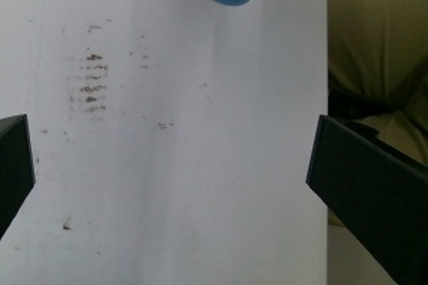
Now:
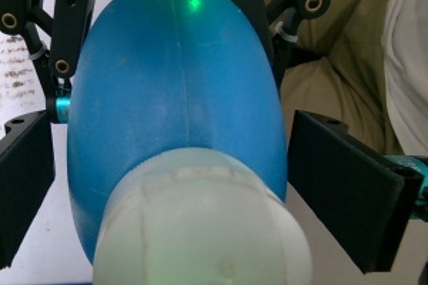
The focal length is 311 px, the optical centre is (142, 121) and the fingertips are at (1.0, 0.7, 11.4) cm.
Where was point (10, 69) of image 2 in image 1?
[86, 84]
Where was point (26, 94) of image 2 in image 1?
[97, 110]
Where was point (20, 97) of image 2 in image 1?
[91, 112]
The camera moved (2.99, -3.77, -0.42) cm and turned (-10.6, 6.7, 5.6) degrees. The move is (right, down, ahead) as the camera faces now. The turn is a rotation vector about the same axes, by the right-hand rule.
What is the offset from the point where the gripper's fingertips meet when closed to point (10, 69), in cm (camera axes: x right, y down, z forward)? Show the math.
Same point in image 1: (86, 84)
Lens distortion: small
Without the rotation = (86, 84) rotated by (10.6, -6.7, -5.6) degrees = (38, 30)
Parallax in y = 30 - 69 = -39 px
Pixels from centre = 30 - 121 = -91 px
Depth = (focal length * move down - pixels from centre * move ahead) / parallax = (311 * (-3.77) - (-91) * (-0.42)) / (-39) = (-1172.47 - 38.22) / (-39) = -1210.69 / (-39) = 31.0 cm
Right of the camera = (x - centre x) * depth / focal length = (10 - 142) * 31.0 / 311 = -13.2 cm
Down from the camera = (y - centre y) * depth / focal length = (69 - 121) * 31.0 / 311 = -5.2 cm
From the fingertips = (right, down, depth) - fingertips = (-13.2, -5.2, 31.0) - (1.0, 0.7, 11.4) = (-14.2, -5.9, 19.6) cm
Is that point where the fingertips would close? no
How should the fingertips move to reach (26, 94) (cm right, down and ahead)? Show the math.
Same point in image 1: (97, 110)
Lens distortion: small
Without the rotation = (97, 110) rotated by (10.6, -6.7, -5.6) degrees = (54, 57)
Parallax in y = 57 - 94 = -37 px
Pixels from centre = 57 - 121 = -64 px
Depth = (focal length * move down - pixels from centre * move ahead) / parallax = (311 * (-3.77) - (-64) * (-0.42)) / (-37) = (-1172.47 - 26.88) / (-37) = -1199.35 / (-37) = 32.4 cm
Right of the camera = (x - centre x) * depth / focal length = (26 - 142) * 32.4 / 311 = -12.1 cm
Down from the camera = (y - centre y) * depth / focal length = (94 - 121) * 32.4 / 311 = -2.8 cm
From the fingertips = (right, down, depth) - fingertips = (-12.1, -2.8, 32.4) - (1.0, 0.7, 11.4) = (-13.1, -3.5, 21.0) cm
Is that point where the fingertips would close? no
